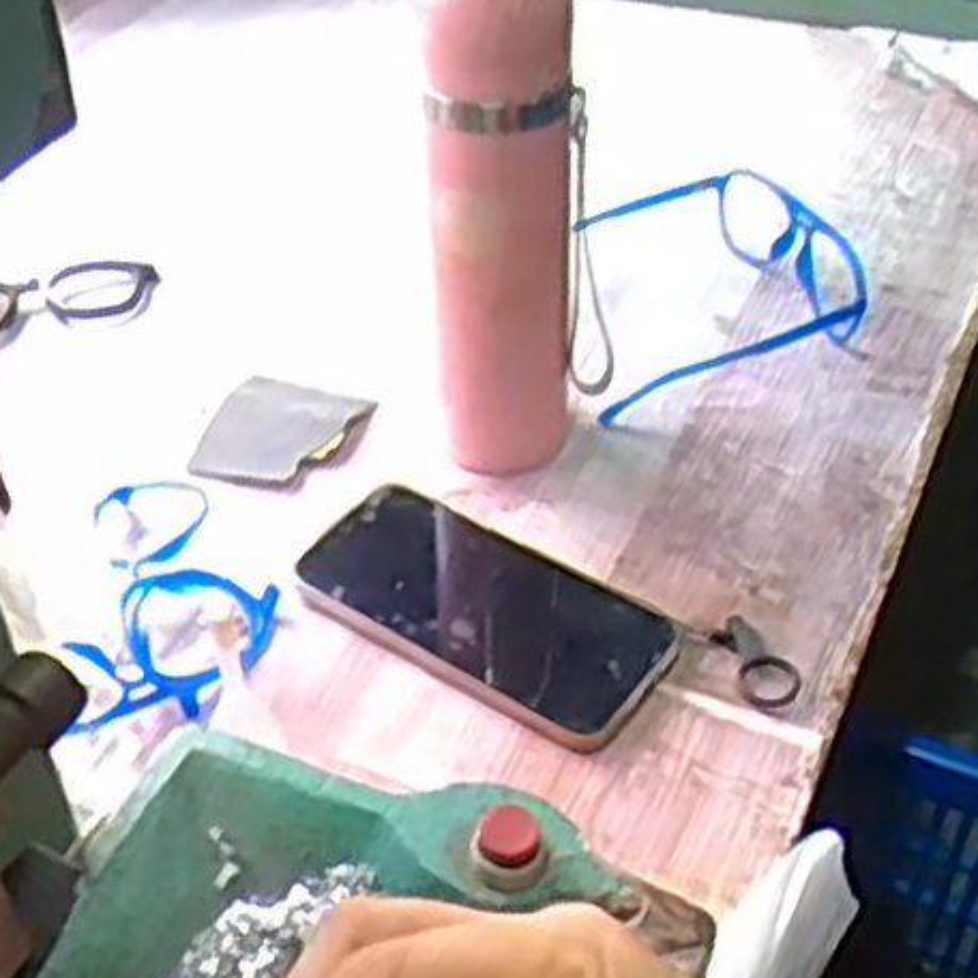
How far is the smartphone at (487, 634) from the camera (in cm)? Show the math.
Opposite edges: (328, 528), (646, 698)
Actual size parallel to the image plane: about 15.4 cm
Size in the image = sqrt((646 - 328)^2 + (698 - 528)^2) = 361 px
Focal length: about 1410 px
Depth = focal length * actual size / size in the image = 1410 * 15.4 / 361 = 60.1 cm
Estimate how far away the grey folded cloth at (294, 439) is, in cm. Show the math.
Opposite edges: (189, 472), (376, 405)
Actual size parallel to the image plane: about 9.8 cm
Size in the image = sqrt((376 - 189)^2 + (472 - 405)^2) = 199 px
Depth = focal length * actual size / size in the image = 1410 * 9.8 / 199 = 69.4 cm
